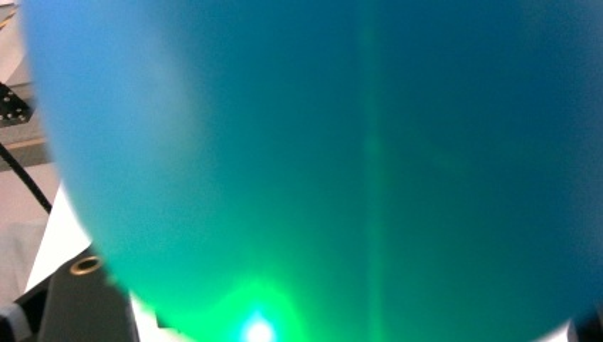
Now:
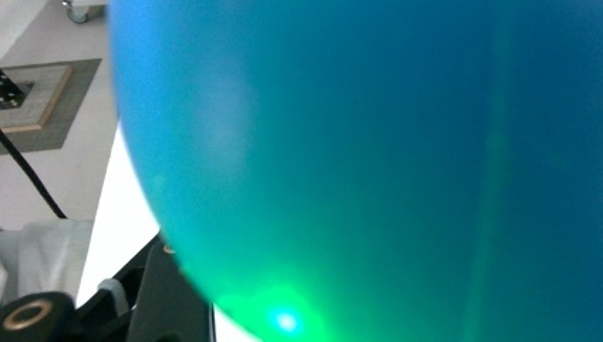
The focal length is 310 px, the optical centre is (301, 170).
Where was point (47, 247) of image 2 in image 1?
[26, 245]
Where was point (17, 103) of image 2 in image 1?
[25, 118]
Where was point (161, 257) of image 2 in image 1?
on the gripper
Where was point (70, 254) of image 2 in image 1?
hidden
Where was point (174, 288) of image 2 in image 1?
on the gripper
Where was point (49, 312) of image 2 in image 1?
on the gripper
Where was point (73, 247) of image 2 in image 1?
hidden
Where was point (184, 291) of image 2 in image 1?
on the gripper
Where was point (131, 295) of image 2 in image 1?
on the gripper
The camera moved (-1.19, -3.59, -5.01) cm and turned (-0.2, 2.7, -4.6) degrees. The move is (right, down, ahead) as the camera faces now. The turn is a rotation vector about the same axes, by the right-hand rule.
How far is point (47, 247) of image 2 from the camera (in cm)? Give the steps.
Match in image 1: (26, 245)
Lens distortion: small
Corrected for the turn = (26, 245) rotated by (0.2, -2.7, 4.6) degrees = (-6, 223)
Shift in x = -6 − 47 = -53 px
Pixels from centre = -6 − 301 = -307 px
Depth = (focal length × move right − pixels from centre × move ahead) ÷ shift = (310 × (-1.19) − (-307) × (-5.01)) ÷ (-53) = (-368.9 − 1538.07) ÷ (-53) = -1906.97 ÷ (-53) = 36.0 cm
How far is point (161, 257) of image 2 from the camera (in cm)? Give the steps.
Match in image 1: it moves with the camera, so can't triangulate
Depth by eye ≈ 7.5 cm
